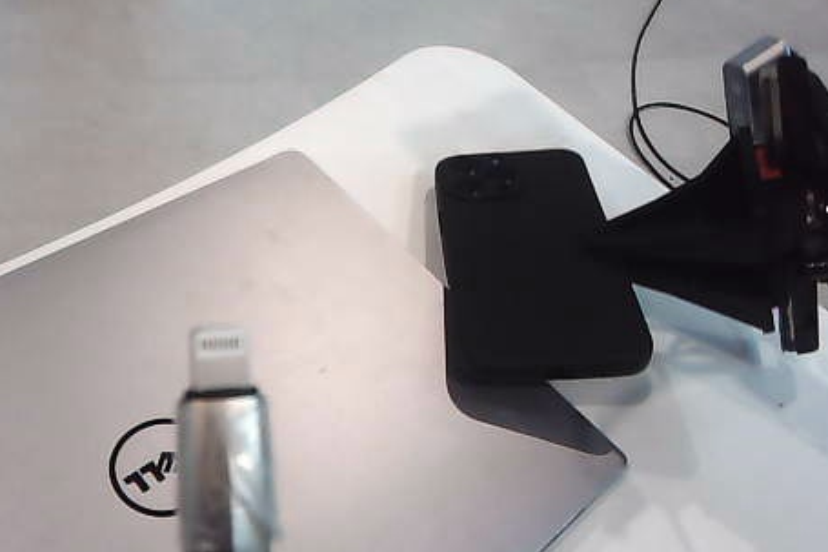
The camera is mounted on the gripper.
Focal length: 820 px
How far should the jaws open to grab the black phone? Use m. Roughly is fine.
Answer: roughly 0.08 meters
Please tell me whether the sticker near x=142, y=463 or the black phone is farther from the camera.
Answer: the black phone
